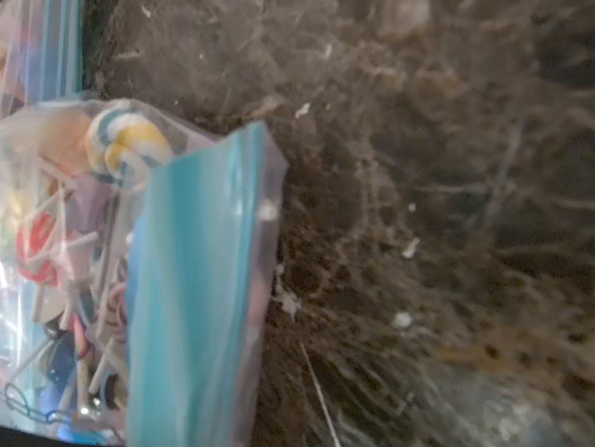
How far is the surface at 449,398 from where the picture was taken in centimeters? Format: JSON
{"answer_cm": 9.8}

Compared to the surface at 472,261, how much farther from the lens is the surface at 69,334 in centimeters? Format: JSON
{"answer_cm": 4.7}

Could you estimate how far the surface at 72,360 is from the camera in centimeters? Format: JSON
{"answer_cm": 14.0}

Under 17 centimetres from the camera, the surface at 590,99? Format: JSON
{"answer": true}

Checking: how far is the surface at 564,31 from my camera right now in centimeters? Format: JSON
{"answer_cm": 8.1}

